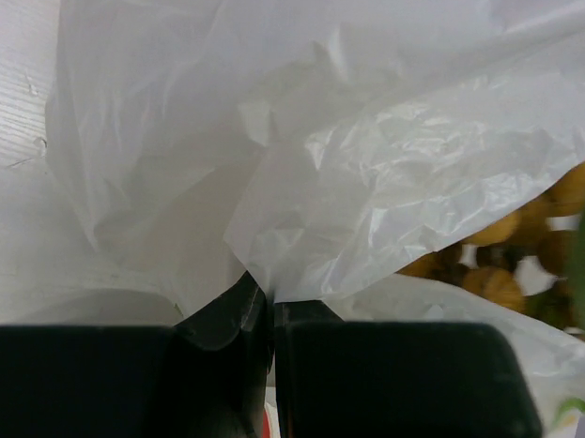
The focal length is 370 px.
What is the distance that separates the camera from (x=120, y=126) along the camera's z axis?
19.1cm

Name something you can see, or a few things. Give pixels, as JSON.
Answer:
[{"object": "plastic bag", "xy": [349, 151]}]

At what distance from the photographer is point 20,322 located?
0.598 feet

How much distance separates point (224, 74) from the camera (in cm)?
20.2

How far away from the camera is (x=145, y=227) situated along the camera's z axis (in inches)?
8.33

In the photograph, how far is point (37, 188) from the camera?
18.4 centimetres

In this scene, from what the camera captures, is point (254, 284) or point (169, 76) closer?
point (254, 284)

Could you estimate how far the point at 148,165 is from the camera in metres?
0.199

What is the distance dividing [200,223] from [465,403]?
0.662 feet

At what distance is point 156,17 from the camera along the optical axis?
0.634 feet

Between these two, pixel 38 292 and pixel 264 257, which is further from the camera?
pixel 38 292

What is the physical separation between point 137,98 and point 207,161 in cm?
4.9

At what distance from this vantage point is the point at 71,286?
19.5 cm

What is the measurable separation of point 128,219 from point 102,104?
0.063 metres

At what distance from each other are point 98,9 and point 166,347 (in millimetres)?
213

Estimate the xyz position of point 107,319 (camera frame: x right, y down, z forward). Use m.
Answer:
(-0.105, 0.057, 0.206)

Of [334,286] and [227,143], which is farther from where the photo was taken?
[227,143]

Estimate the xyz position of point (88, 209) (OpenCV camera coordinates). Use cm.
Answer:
(-11.0, -0.5, 19.5)
